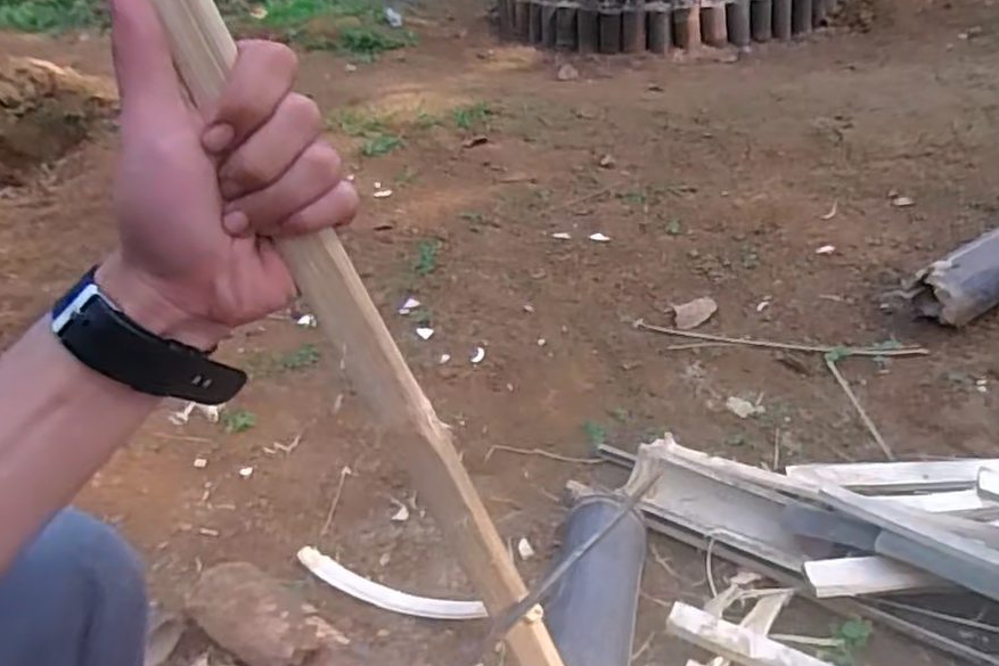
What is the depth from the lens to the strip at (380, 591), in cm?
80.2
